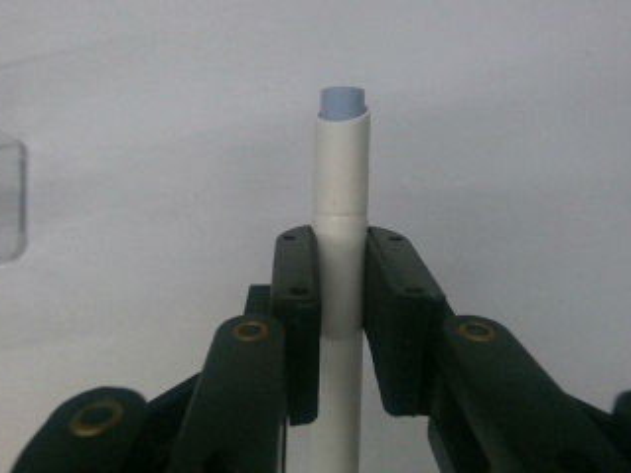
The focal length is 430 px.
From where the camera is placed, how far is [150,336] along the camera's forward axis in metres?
0.173

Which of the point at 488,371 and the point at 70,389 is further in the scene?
the point at 70,389

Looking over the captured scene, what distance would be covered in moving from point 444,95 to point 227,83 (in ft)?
0.310

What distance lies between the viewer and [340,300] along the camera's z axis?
96 millimetres

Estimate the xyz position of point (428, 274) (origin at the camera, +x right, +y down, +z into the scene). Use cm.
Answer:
(2.1, 0.7, 8.2)

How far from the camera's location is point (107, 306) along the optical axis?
0.178 meters

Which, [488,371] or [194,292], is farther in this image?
[194,292]

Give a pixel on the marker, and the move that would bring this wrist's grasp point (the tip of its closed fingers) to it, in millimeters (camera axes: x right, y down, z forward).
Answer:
[340, 168], offset (2, -21, -21)

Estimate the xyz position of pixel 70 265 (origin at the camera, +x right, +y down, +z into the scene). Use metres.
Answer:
(-0.109, 0.013, 0.184)

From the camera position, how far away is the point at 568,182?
0.167 m

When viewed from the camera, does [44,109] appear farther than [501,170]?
Yes

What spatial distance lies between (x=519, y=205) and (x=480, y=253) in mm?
24

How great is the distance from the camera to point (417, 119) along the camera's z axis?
0.588 ft

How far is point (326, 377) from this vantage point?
0.100m

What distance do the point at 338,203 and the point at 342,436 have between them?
5.6 centimetres

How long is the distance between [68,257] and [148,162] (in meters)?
0.055

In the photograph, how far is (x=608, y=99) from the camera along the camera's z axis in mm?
172

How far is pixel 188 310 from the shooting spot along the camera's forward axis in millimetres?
173
